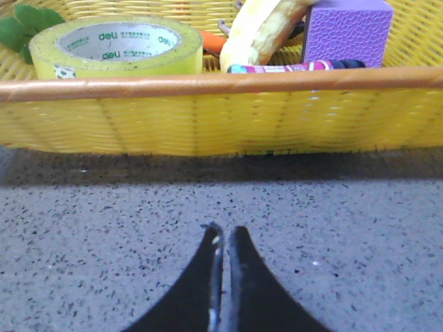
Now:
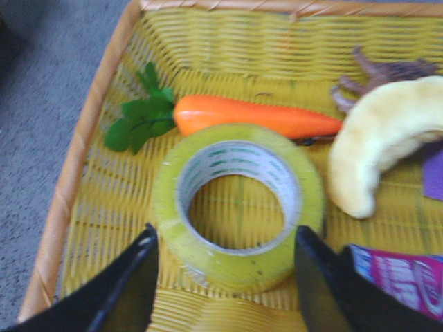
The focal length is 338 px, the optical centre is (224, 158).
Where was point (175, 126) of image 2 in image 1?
hidden
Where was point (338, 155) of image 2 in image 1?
[226, 48]
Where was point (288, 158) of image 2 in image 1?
[172, 27]
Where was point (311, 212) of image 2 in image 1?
[192, 44]
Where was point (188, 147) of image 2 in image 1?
[76, 24]
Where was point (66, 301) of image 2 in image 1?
on the gripper
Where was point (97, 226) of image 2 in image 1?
out of view
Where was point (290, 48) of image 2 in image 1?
[184, 9]
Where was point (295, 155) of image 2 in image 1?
[180, 26]
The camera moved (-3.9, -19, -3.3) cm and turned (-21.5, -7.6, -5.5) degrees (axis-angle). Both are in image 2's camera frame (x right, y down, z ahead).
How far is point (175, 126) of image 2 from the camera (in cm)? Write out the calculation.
Same point in image 1: hidden, so can't triangulate
Depth by eye ≈ 29.4 cm
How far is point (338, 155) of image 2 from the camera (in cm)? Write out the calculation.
Same point in image 1: (226, 48)
Lens distortion: small
Corrected for the turn = (226, 48) rotated by (21.5, 7.6, 5.5) degrees = (298, -120)
Disparity in y = -120 - 155 = -275 px
Pixels from centre = -120 - 158 = -278 px
Depth = (focal length · move down - pixels from centre · move ahead) / disparity = (338 · (-19) - (-278) · (-3.3)) / (-275) = (-6422 - 917.4) / (-275) = -7339.4 / (-275) = 26.7 cm
